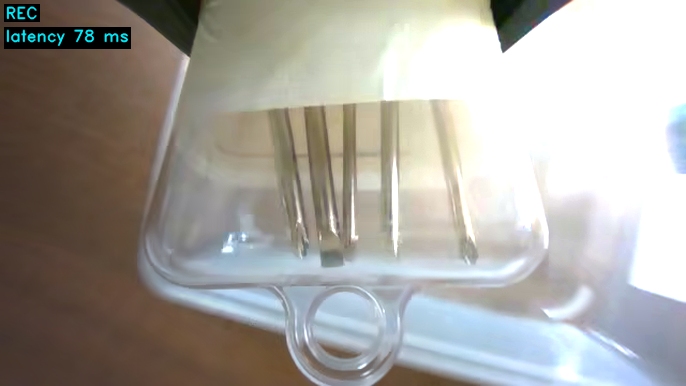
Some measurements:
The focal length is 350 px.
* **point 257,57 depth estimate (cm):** 6.7
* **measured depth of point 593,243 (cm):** 27.3
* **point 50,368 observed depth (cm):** 27.3
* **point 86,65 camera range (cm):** 27.6
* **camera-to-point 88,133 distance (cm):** 27.6
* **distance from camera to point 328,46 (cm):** 6.5
